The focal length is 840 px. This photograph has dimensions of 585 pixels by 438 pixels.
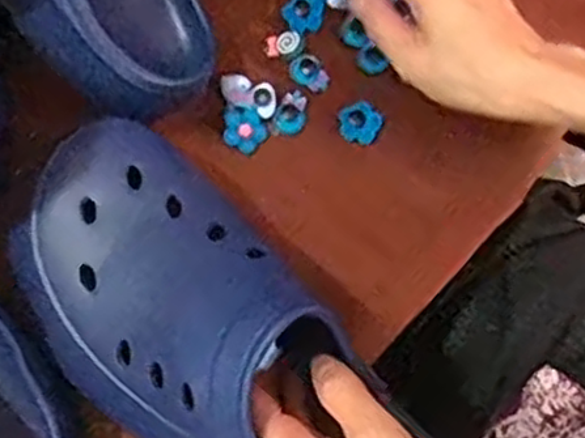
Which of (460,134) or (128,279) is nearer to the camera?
(128,279)

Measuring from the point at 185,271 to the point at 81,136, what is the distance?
0.302ft

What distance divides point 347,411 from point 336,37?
0.828 ft

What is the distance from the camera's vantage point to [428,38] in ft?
1.466

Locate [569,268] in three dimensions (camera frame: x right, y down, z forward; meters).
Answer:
(0.199, 0.036, 0.600)

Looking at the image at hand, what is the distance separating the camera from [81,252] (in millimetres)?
423

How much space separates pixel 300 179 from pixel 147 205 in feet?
0.354

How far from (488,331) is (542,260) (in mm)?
68

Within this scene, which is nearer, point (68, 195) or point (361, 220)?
point (68, 195)

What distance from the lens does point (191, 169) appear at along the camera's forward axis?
445 mm

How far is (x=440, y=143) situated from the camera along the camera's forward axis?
0.514 meters

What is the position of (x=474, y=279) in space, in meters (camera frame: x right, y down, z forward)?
(0.126, 0.042, 0.582)

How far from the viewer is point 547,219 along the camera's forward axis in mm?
616

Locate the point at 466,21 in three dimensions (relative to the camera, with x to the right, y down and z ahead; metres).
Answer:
(0.087, -0.099, 0.430)

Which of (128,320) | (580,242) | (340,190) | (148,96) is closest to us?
(128,320)

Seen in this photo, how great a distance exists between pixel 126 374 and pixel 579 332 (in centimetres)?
32.7

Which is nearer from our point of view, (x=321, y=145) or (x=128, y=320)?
(x=128, y=320)

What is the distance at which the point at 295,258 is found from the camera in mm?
484

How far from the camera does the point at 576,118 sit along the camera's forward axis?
425 millimetres

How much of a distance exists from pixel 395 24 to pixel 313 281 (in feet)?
0.491

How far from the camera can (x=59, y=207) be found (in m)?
0.431

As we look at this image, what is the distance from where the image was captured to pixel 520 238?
23.56 inches

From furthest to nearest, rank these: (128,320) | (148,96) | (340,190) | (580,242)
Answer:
(580,242)
(340,190)
(148,96)
(128,320)
